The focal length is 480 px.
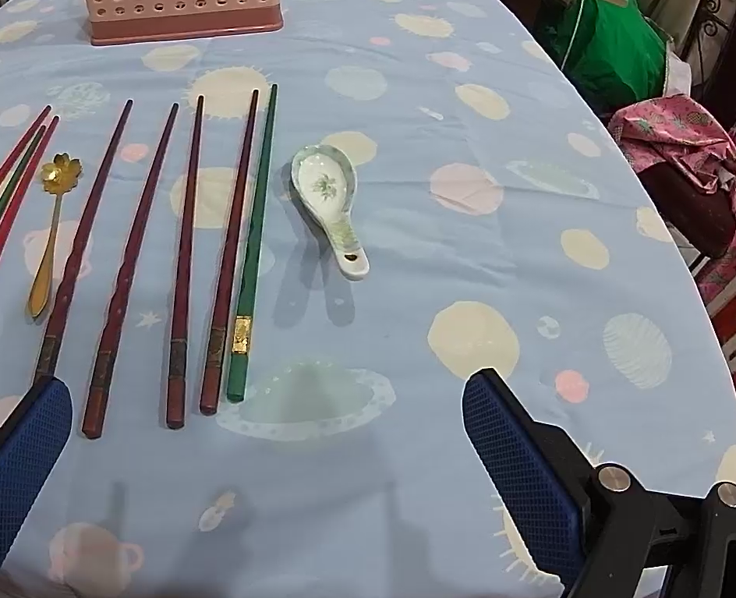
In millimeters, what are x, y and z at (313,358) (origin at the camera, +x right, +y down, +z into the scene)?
(-24, 27, 215)

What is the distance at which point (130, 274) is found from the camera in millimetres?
219

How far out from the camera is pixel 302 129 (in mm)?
306

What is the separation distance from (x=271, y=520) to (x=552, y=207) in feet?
0.811

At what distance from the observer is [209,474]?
0.177 m

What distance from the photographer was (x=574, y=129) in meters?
0.365

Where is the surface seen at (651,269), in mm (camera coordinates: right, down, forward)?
(193, -14, 285)

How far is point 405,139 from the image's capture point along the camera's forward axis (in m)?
0.313

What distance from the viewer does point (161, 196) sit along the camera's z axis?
25.5 cm

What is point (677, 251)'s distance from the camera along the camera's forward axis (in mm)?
302

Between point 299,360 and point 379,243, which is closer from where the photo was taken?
point 299,360

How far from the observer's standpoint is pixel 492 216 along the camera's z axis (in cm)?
28.4

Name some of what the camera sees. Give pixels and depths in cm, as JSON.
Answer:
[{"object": "ceramic spoon", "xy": [330, 205], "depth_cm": 26.5}]

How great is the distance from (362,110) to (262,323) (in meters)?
0.186

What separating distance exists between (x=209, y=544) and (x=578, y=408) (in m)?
0.178

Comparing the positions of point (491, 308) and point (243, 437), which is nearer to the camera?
point (243, 437)

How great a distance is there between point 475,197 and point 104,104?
0.892ft
